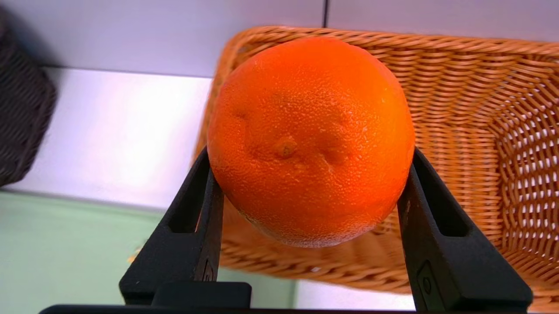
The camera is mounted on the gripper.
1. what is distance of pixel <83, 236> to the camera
approximately 28.4 centimetres
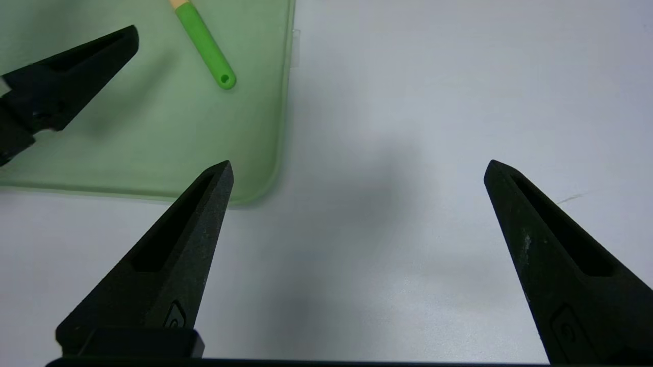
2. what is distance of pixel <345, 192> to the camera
approximately 23.9 centimetres
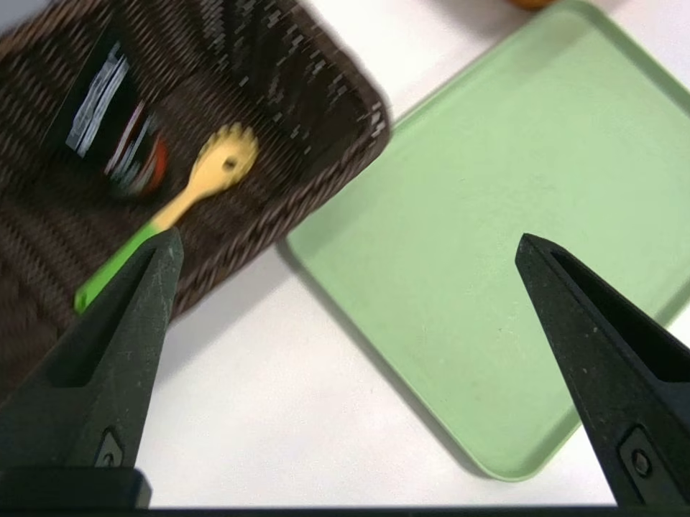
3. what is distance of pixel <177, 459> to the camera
approximately 31.6 centimetres
